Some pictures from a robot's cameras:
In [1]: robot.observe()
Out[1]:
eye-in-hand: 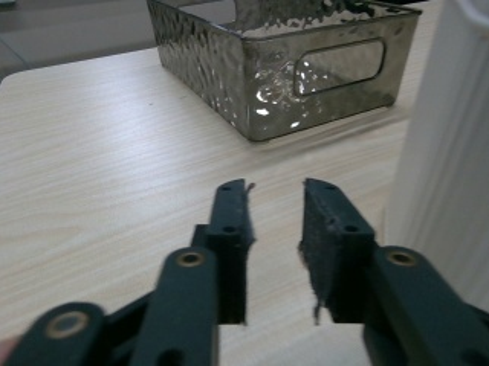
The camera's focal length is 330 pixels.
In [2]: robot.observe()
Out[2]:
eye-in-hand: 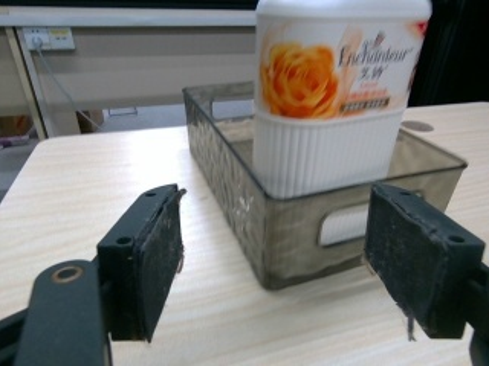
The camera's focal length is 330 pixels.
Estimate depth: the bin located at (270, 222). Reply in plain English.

Maybe 196 mm.

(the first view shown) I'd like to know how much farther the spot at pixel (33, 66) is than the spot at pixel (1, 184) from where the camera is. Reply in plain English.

1178 mm farther.

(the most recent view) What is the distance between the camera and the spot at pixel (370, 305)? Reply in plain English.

Estimated at 220 mm.

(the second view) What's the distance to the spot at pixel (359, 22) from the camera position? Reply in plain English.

Somewhere near 151 mm.

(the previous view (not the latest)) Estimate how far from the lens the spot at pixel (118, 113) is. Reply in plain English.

Its depth is about 317 mm.

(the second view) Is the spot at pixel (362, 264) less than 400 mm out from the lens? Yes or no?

yes

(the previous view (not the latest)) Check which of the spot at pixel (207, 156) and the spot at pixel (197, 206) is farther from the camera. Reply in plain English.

The spot at pixel (207, 156).

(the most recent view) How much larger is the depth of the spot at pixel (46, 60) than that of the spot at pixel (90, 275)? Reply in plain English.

About 1310 mm further away.

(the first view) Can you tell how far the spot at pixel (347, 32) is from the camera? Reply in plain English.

About 230 mm.

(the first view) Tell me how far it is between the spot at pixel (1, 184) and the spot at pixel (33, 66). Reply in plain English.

It comes to 1471 mm.

